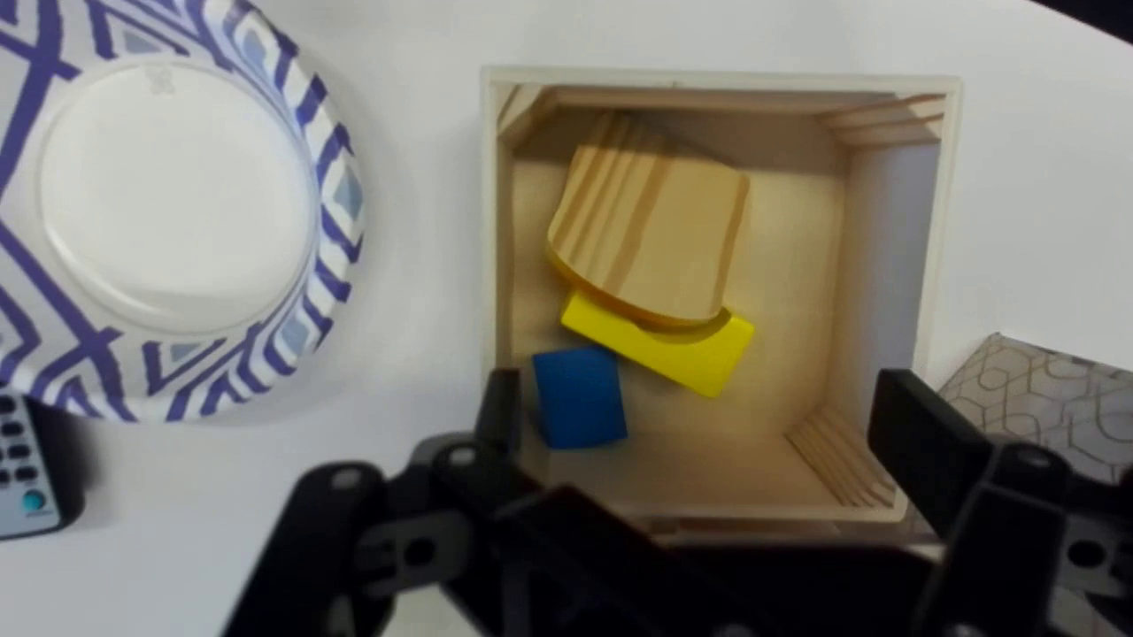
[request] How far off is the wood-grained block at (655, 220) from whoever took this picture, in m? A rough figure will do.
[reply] ~0.21 m
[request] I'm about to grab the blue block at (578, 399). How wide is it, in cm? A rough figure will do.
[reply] ~3 cm
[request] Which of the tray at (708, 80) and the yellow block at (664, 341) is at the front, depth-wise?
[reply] the tray
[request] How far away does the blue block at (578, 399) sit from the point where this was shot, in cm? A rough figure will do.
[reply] ~23 cm
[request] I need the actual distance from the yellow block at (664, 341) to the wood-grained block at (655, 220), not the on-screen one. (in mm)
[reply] ~40 mm
